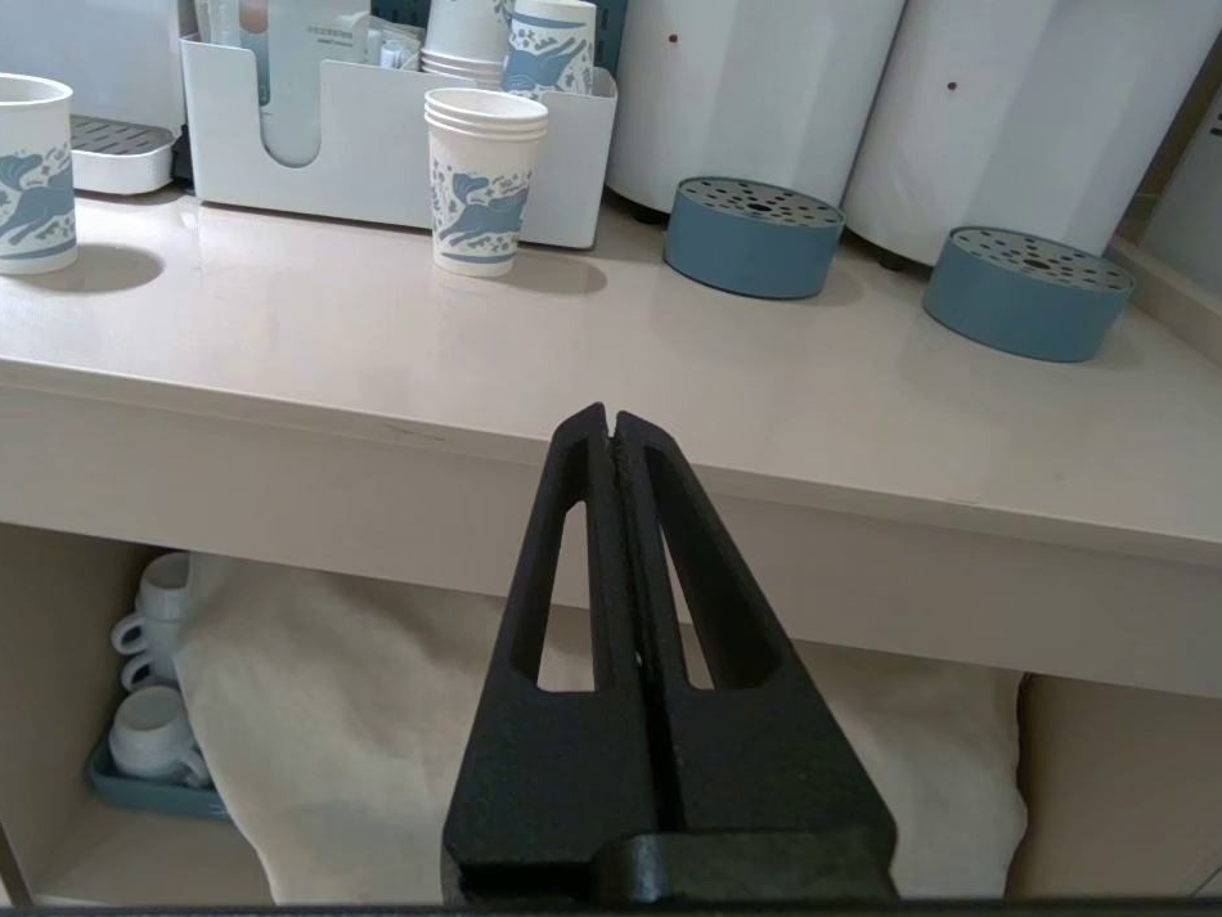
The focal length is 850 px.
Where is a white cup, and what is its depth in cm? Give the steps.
Pixel: (152, 735)
Edge pixels: (134, 692), (166, 781)
Size in pixels = sqrt((166 - 134)^2 + (781 - 692)^2) = 95 px
Physical size ≈ 7.9 cm
Depth = focal length * physical size / size in pixels = 850 * 7.9 / 95 = 70.7 cm
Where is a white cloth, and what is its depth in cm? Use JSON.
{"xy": [328, 660], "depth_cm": 67.1}
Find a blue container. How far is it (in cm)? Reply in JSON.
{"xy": [1027, 293], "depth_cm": 52.6}
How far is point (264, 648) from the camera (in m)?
0.671
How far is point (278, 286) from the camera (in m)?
0.480
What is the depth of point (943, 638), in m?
0.437
